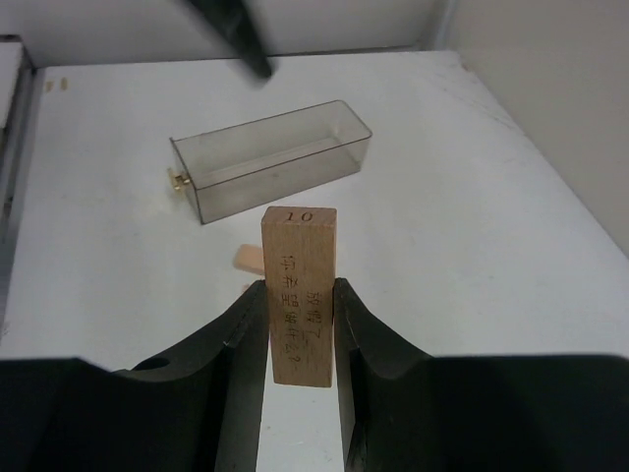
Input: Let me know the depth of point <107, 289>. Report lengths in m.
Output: 0.379 m
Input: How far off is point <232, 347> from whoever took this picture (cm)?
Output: 8.3 cm
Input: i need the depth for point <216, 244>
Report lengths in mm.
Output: 424 mm
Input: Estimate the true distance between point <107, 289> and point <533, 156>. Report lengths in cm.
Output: 59.1 cm
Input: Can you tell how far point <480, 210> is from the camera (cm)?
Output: 50.0 cm
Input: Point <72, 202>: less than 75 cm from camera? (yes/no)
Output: yes
